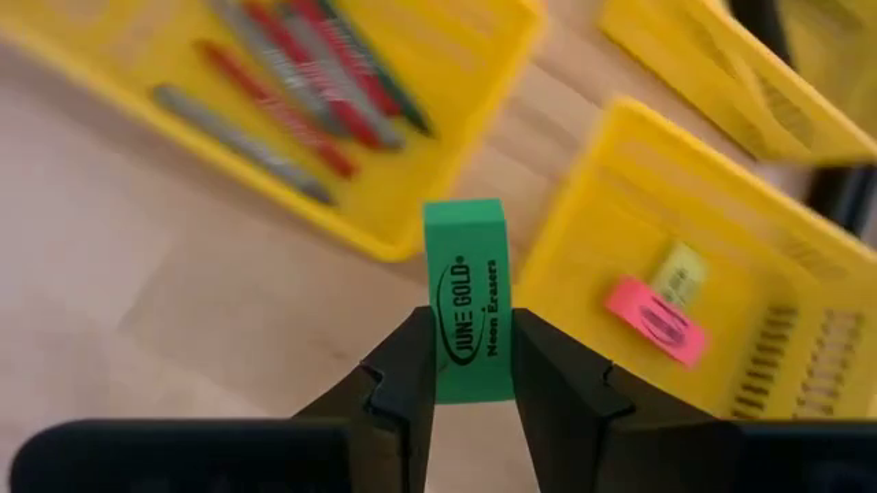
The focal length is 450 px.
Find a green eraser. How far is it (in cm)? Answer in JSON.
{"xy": [463, 223], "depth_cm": 9.8}
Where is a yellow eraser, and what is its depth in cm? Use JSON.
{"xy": [680, 278], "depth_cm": 22.0}
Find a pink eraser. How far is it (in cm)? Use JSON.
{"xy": [635, 303], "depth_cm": 20.4}
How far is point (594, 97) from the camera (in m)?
0.232
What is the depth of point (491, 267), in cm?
10.0
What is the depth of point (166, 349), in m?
0.184
